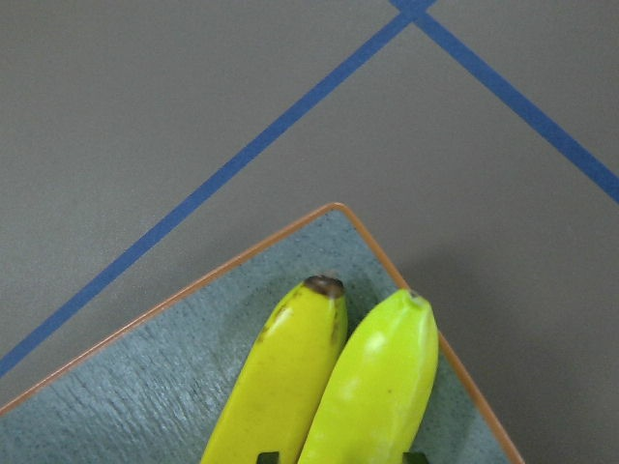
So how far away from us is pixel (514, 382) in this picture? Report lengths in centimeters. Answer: About 22.4 cm.
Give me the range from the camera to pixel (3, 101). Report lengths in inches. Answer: About 13.5 in.
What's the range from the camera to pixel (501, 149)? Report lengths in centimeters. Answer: About 24.8 cm.
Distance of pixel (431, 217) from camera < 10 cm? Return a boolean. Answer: False
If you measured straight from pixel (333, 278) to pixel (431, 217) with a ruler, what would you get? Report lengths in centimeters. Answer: About 9.4 cm.
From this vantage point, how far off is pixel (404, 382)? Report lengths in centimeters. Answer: About 15.5 cm.
